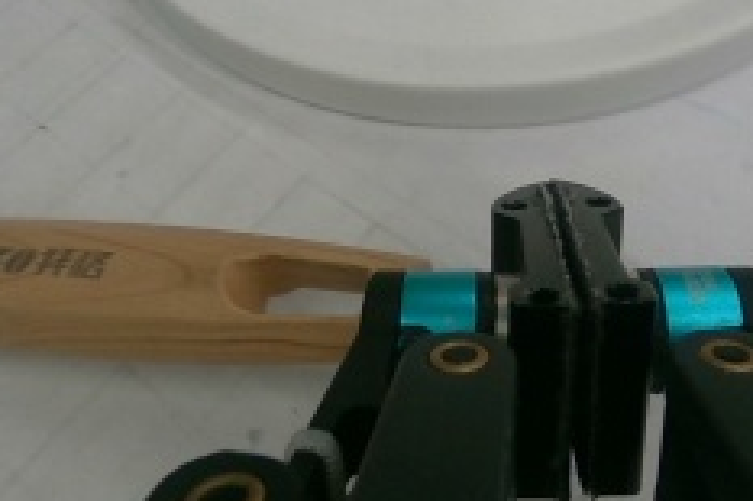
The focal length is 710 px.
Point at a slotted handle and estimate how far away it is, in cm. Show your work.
Position in the image: (37, 282)
Edges: (104, 357), (112, 225)
Span in pixels = √((112 - 104)² + (357 - 225)²) = 132 px
Real span ≈ 2.2 cm
Depth = focal length × real span / span in pixels = 710 × 2.2 / 132 = 11.8 cm
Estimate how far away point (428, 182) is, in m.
0.139
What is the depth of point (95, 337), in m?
0.113
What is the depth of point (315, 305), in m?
0.122
